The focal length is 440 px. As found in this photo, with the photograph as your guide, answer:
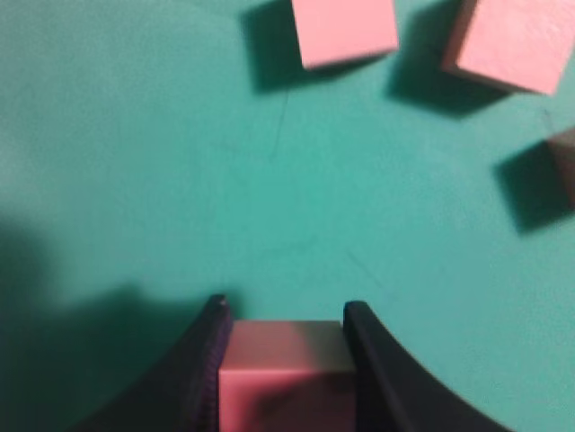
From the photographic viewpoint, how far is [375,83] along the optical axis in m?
0.170

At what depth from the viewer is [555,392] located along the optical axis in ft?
0.627

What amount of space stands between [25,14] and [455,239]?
201mm

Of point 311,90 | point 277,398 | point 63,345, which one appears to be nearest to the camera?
point 277,398

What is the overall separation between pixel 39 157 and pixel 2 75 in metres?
0.038

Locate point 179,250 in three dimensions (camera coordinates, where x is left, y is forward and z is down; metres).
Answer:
(0.049, 0.197, 0.023)

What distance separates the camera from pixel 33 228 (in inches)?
8.11

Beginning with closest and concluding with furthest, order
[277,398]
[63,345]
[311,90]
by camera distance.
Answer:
1. [277,398]
2. [311,90]
3. [63,345]

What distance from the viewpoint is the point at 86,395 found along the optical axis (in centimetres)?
22.1

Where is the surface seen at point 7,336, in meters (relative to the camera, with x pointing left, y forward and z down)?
(0.139, 0.219, 0.067)

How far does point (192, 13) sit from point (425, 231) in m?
0.128

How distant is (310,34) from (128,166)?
10.1 centimetres

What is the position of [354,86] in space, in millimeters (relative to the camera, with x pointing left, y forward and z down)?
(-25, 172, -44)

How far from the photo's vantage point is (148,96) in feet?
0.608

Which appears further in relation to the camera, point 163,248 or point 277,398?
point 163,248

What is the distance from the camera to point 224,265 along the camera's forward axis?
0.650ft

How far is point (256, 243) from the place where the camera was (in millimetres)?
195

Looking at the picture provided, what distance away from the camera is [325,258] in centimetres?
19.1

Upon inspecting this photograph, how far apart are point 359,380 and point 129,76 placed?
150mm

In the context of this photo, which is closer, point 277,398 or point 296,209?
point 277,398

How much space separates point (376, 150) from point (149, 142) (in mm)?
96

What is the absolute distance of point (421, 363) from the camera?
195 millimetres

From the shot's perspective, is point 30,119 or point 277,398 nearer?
point 277,398
